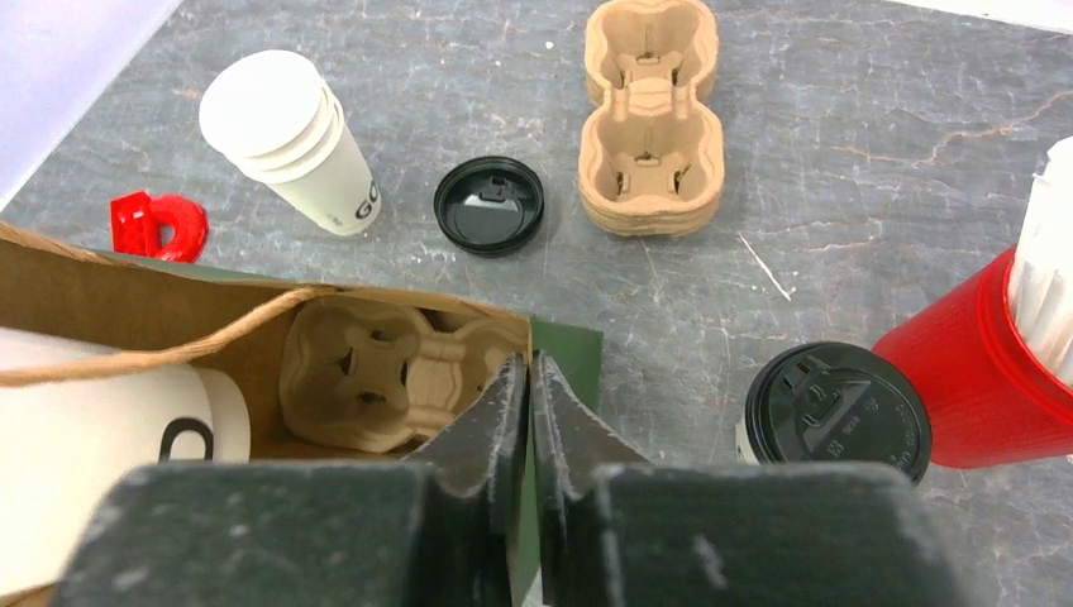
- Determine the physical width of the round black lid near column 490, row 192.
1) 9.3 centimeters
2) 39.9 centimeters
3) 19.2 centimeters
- 1)
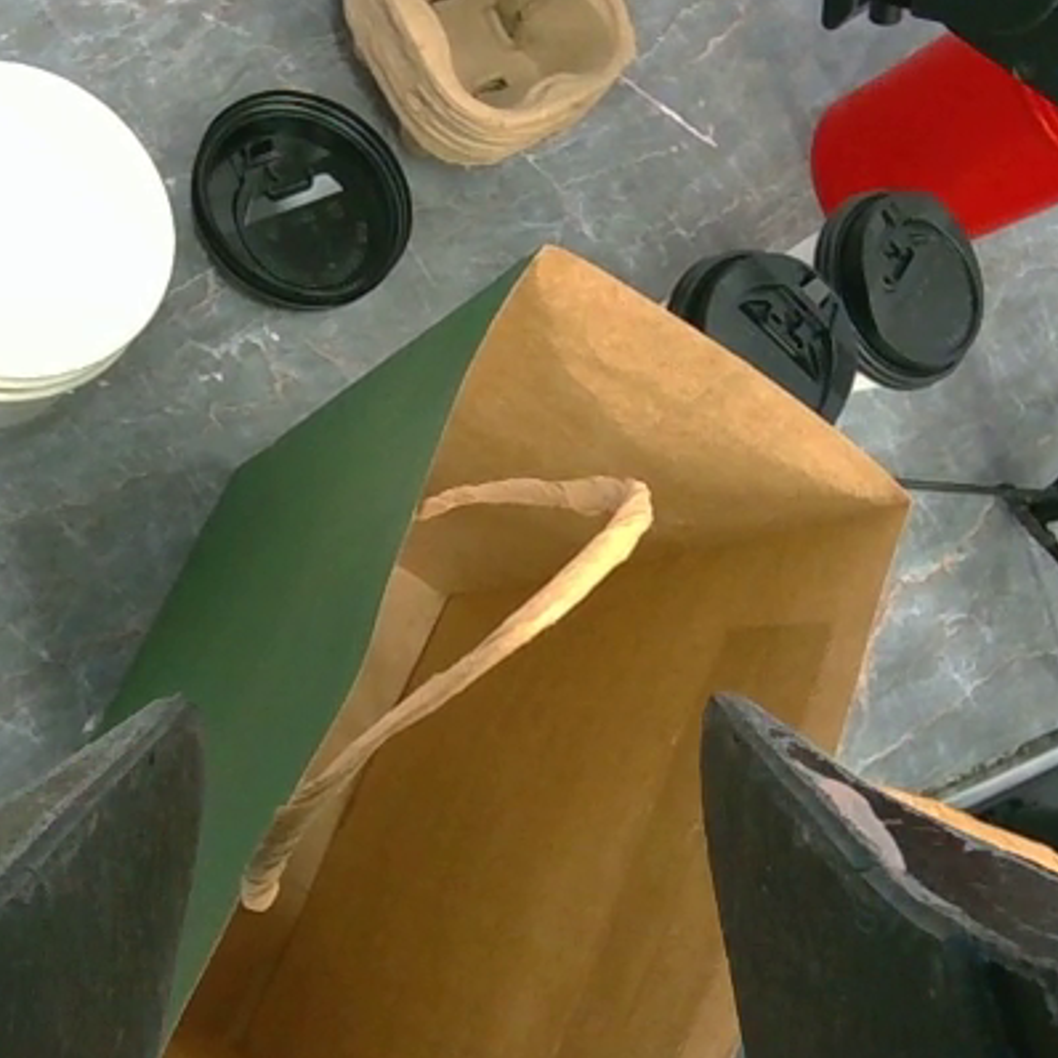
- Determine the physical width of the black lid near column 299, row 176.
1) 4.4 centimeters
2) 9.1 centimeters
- 2)
